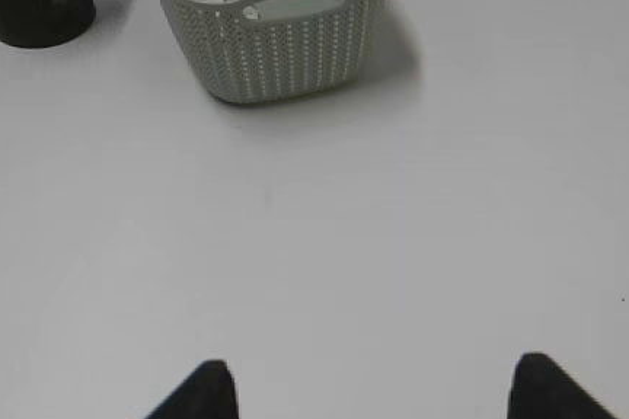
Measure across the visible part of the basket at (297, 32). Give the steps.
Real size: about 13.2 cm
Opposite edges: (169, 23), (374, 23)
Size in pixels = 374 - 169 = 205 px
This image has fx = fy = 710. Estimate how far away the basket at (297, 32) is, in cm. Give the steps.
Depth = focal length * real size / size in pixels = 710 * 13.2 / 205 = 45.7 cm
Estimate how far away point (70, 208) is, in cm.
43.7
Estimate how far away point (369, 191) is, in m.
0.452
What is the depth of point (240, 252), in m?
0.420
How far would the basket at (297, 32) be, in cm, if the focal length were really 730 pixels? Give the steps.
Depth = focal length * real size / size in pixels = 730 * 13.2 / 205 = 47.0 cm
